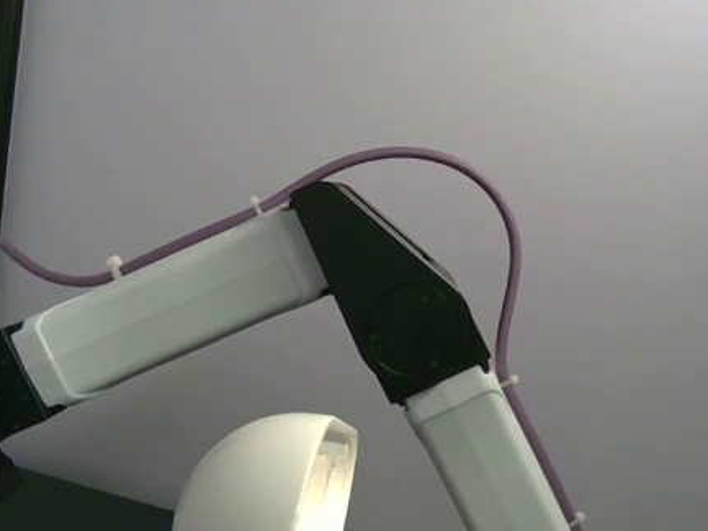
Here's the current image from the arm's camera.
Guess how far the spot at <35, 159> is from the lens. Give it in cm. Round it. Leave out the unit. 86
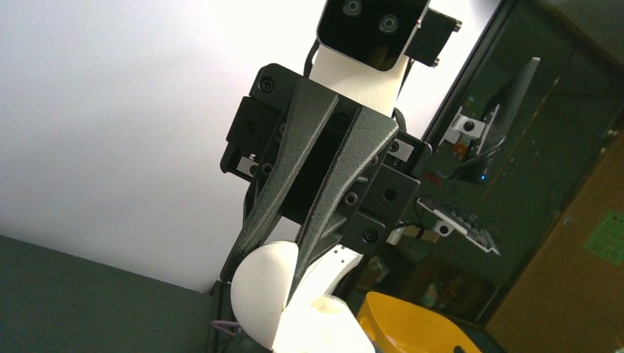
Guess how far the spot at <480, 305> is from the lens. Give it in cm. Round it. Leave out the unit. 344
